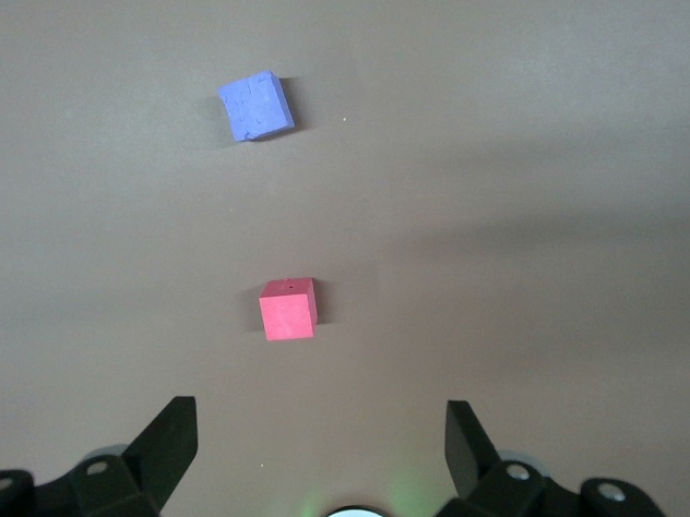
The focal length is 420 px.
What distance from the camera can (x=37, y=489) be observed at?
0.10 m

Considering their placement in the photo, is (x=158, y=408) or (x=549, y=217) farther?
(x=158, y=408)

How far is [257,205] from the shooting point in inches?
21.43

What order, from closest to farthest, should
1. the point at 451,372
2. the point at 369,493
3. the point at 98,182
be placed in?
the point at 98,182
the point at 451,372
the point at 369,493

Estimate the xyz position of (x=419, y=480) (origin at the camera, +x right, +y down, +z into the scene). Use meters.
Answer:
(0.119, 0.353, 0.662)

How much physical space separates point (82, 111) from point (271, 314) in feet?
1.11

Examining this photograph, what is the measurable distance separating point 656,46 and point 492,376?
457 mm

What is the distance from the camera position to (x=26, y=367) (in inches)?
24.31

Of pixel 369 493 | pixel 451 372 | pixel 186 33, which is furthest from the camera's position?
pixel 369 493

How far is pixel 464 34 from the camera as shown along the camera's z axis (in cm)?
48.4

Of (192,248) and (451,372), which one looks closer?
(192,248)

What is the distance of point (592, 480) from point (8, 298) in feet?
2.36

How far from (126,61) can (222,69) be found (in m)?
0.11

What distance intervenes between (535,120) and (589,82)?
72 millimetres

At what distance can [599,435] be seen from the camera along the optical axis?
0.63 m

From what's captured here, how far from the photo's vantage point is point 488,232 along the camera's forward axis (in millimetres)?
548

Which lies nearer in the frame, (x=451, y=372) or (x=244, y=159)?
(x=244, y=159)

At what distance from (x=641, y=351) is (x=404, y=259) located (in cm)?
36.8

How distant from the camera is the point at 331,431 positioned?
0.64m

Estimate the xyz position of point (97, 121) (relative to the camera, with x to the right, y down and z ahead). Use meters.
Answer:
(-0.303, -0.168, 0.519)

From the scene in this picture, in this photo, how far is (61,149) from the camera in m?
0.53

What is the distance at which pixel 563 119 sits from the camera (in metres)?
0.51

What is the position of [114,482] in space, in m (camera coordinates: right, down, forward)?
(-0.054, 0.053, 0.098)
